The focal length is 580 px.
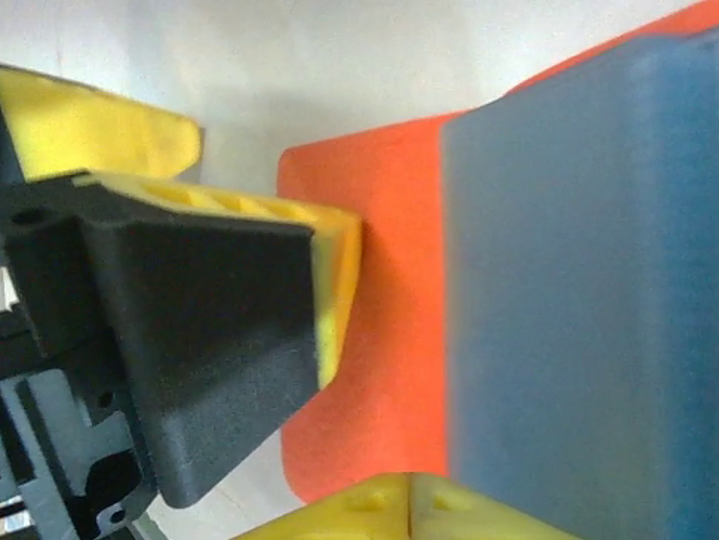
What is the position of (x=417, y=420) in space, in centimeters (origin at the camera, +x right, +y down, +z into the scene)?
(1.4, 3.6, 13.7)

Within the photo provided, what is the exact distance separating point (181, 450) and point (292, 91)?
0.105 m

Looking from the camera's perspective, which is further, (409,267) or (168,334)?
(409,267)

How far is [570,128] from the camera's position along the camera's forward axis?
0.094 metres

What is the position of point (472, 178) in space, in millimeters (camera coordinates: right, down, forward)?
(22, -18, 114)

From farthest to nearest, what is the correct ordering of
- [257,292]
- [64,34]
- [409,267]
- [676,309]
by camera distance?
[64,34] → [409,267] → [257,292] → [676,309]

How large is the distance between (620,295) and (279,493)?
0.143 metres

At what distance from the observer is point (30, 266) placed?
3.28 inches

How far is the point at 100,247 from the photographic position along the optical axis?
85 millimetres

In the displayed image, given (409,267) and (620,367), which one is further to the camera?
(409,267)

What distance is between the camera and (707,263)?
8.0cm

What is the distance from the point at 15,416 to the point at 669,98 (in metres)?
0.108

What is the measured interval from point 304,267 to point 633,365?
5.8 cm

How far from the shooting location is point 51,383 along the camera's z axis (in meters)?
0.093

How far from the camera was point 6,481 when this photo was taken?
11.1cm

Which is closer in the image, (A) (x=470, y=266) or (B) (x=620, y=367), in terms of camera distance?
(B) (x=620, y=367)

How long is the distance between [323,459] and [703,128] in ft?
0.431

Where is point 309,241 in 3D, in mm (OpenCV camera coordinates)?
(-9, -5, 106)

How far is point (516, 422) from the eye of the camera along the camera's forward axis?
10.7 cm

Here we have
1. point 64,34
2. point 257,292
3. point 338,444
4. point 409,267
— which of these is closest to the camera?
point 257,292

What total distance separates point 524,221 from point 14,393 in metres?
0.087

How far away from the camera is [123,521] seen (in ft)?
0.357

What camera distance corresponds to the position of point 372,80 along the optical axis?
0.142m
